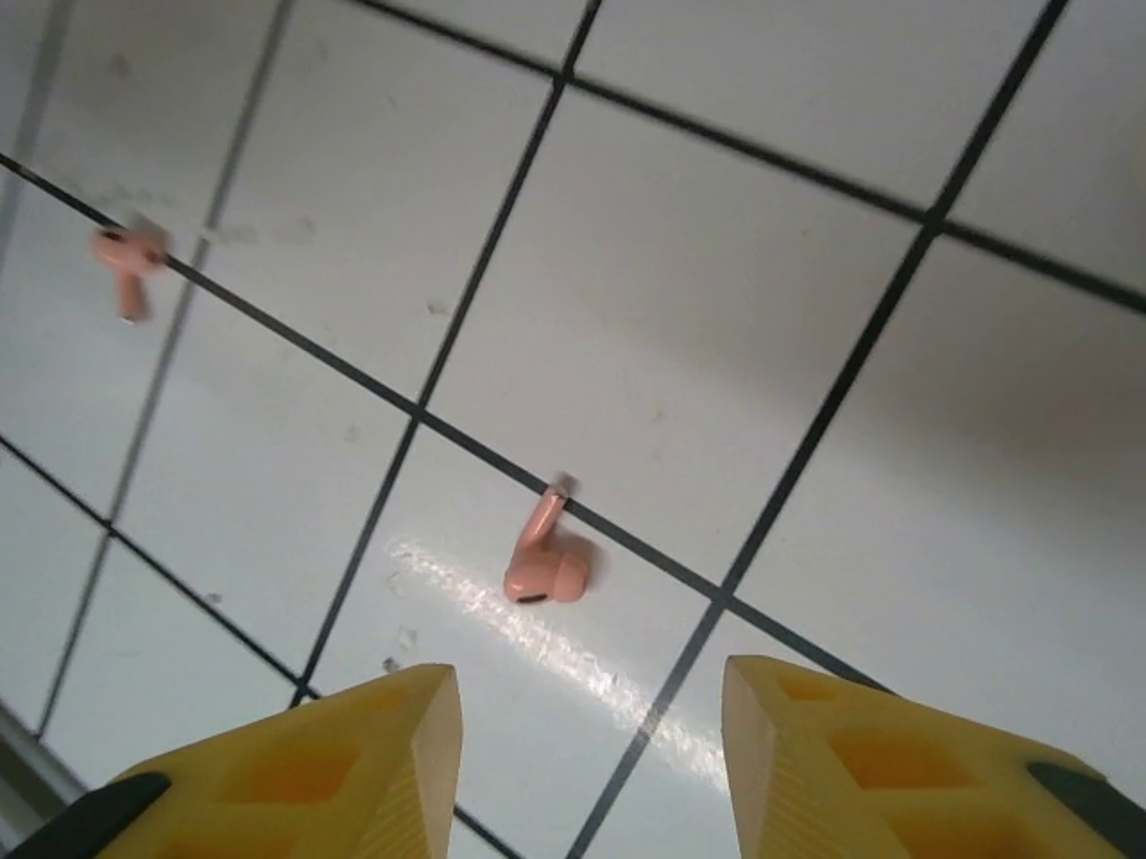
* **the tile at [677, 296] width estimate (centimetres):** 9
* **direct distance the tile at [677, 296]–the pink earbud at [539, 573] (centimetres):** 8
